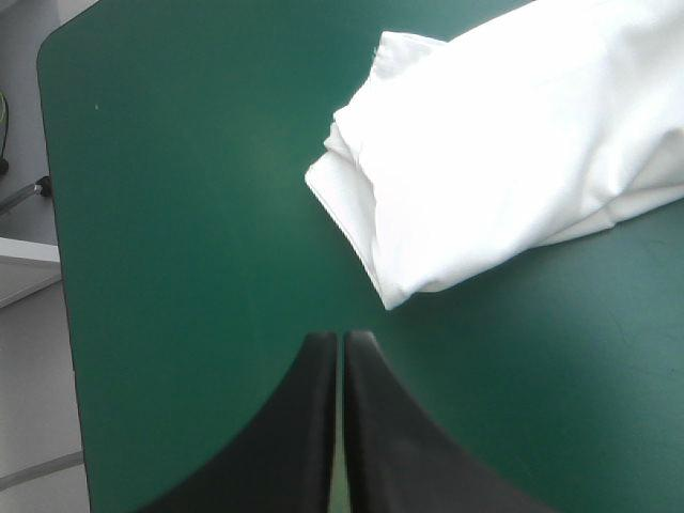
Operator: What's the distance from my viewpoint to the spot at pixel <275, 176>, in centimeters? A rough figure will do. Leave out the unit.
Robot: 44
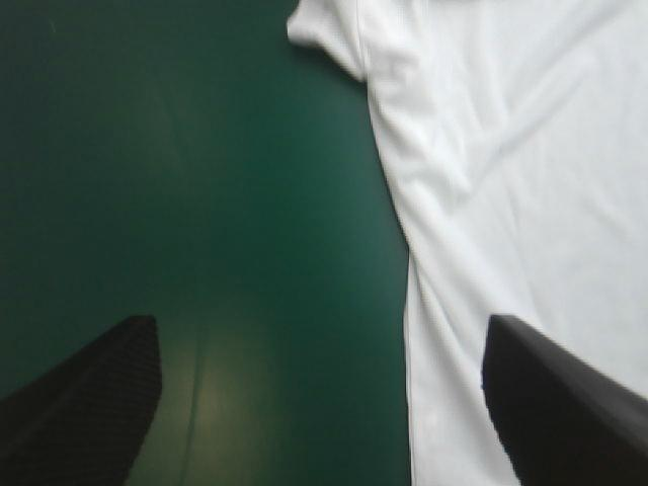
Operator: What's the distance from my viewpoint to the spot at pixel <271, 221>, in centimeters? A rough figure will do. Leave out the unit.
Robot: 39
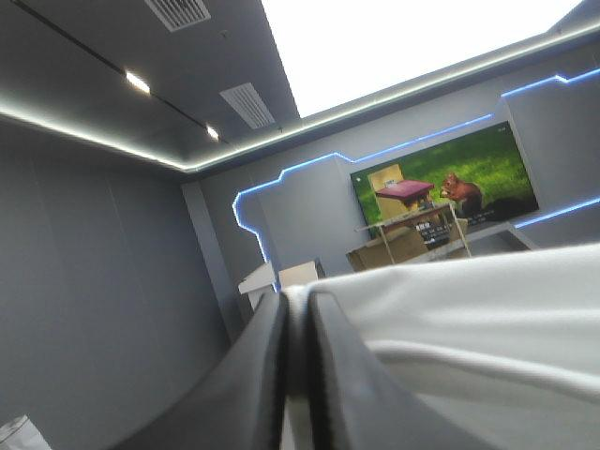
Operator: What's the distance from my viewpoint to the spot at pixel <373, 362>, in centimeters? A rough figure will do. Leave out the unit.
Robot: 8
